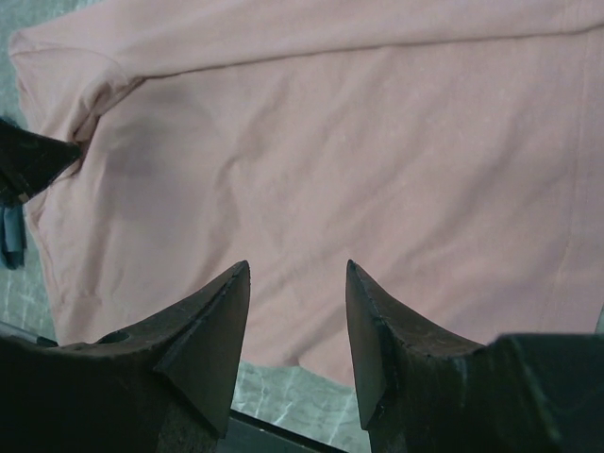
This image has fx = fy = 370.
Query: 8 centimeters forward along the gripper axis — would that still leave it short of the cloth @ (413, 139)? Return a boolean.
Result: true
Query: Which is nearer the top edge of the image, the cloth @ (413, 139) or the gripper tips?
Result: the cloth @ (413, 139)
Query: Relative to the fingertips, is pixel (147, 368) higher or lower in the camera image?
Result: lower
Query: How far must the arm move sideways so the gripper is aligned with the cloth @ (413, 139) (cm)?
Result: 7.4 centimeters right
